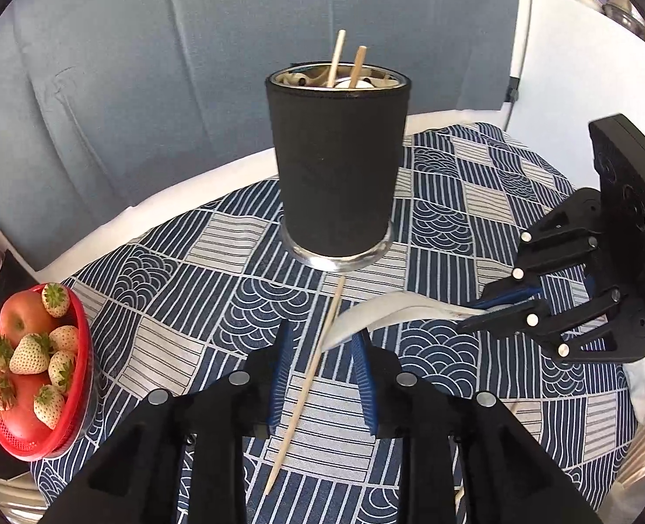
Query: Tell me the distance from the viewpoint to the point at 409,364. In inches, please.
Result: About 7.5 in.
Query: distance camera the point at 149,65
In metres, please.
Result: Roughly 0.196 m.
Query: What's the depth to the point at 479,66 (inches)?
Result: The point at 479,66 sits about 16.6 in away.
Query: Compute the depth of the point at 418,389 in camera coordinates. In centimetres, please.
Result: 7.2 cm from the camera.
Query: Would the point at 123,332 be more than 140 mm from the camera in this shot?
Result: yes
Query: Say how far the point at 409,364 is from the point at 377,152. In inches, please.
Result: It comes to 6.2 in.
